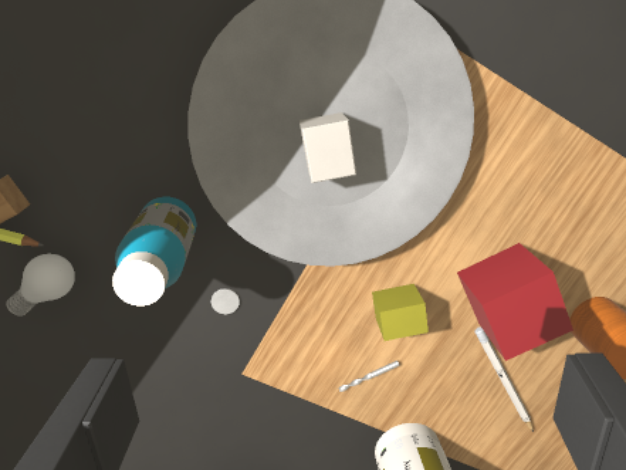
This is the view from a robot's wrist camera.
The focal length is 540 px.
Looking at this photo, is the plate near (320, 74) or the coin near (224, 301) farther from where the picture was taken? The coin lies farther out.
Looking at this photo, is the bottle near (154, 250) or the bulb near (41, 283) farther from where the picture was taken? The bulb lies farther out.
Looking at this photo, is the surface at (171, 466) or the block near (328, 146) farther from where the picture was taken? The surface at (171, 466) lies farther out.
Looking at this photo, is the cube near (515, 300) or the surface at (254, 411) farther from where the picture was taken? The surface at (254, 411) lies farther out.
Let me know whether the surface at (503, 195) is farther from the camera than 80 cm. no
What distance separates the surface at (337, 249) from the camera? Roughly 41.4 cm from the viewpoint.
